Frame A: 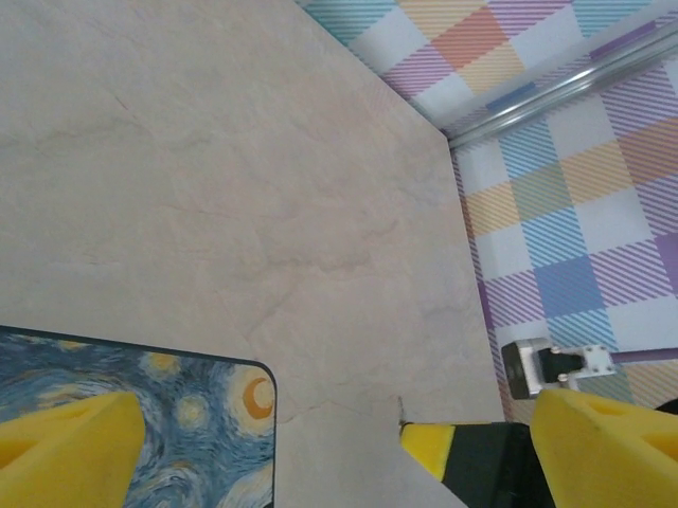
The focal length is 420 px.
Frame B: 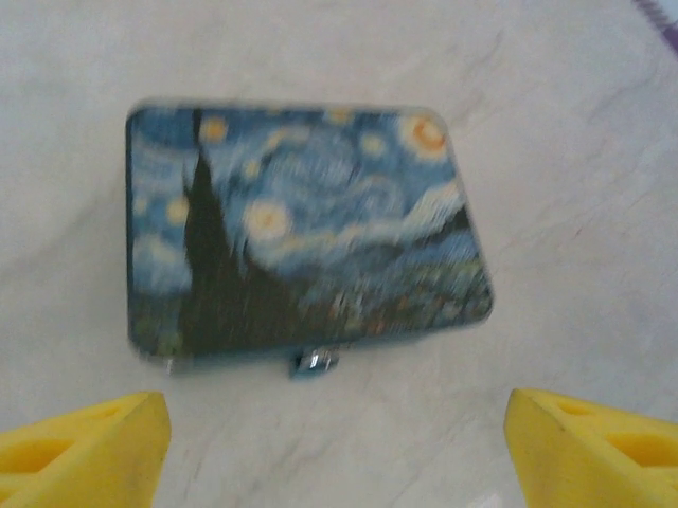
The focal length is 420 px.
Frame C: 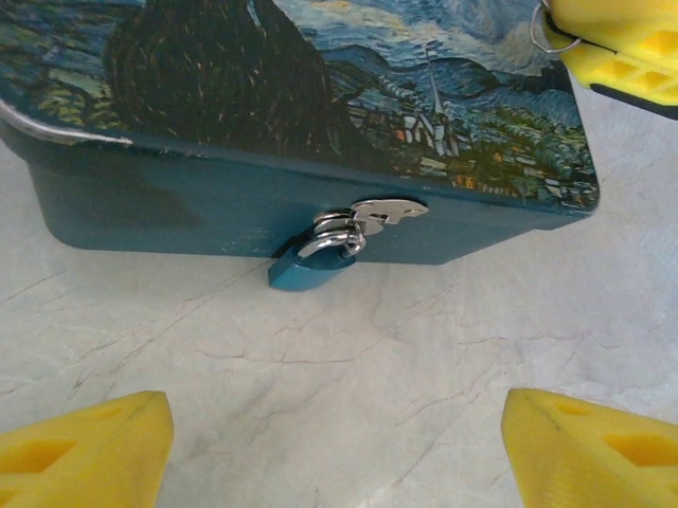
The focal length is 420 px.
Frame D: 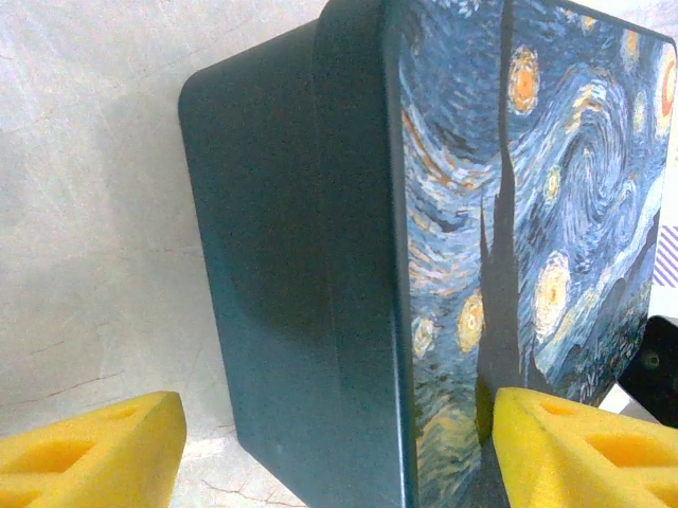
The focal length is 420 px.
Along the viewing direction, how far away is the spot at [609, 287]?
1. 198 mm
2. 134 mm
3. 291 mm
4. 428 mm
2.
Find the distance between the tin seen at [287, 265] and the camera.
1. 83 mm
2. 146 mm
1.
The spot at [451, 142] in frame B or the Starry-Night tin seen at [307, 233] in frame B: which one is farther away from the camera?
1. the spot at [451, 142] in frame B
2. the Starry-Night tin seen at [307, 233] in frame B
1.
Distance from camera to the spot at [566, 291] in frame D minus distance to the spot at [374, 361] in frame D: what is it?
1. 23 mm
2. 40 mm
2.
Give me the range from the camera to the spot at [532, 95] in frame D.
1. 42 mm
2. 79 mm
2.
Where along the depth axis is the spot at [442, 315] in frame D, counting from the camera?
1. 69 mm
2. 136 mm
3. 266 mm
1.
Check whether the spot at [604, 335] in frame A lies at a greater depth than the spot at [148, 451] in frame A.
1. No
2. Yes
2.
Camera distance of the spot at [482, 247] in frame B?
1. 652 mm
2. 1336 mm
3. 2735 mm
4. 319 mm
4.
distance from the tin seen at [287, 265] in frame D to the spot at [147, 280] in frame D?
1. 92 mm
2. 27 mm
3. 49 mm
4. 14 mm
3.
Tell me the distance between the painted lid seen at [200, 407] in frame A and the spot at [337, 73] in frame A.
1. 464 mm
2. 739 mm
1.
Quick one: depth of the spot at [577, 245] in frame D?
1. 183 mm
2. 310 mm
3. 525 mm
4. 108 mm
4.
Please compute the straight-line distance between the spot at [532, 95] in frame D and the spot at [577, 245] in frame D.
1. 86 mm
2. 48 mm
2.
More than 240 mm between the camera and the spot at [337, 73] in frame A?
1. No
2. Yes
2.
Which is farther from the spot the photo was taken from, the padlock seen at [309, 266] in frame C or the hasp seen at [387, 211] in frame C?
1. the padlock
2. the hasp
1.
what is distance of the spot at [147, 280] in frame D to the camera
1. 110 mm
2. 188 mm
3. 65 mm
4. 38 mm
1.
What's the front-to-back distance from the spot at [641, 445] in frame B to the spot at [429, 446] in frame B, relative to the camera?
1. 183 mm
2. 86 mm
1.
